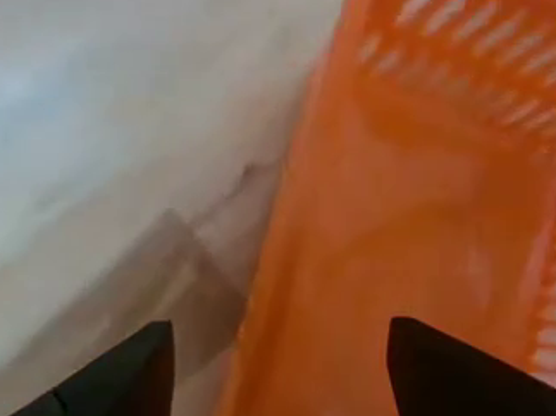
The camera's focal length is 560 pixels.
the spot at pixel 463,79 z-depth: 0.182 metres.
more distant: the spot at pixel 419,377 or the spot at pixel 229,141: The spot at pixel 229,141.
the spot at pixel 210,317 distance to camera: 0.172 metres.
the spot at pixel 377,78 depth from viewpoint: 0.181 metres.
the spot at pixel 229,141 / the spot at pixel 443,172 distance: 0.071 metres.
